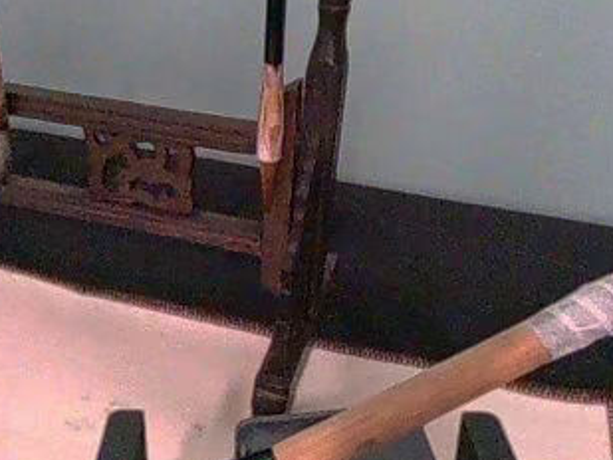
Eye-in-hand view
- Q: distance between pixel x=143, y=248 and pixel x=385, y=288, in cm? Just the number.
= 12.6
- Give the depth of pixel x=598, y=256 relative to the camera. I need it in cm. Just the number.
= 43.1
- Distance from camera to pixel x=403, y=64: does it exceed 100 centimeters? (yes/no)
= no
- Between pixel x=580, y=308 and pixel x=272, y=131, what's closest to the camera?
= pixel x=580, y=308
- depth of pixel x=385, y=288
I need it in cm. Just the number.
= 39.8
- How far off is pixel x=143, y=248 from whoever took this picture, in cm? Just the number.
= 40.6
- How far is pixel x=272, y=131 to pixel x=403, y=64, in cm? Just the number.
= 18.3
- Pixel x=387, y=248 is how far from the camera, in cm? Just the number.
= 42.9
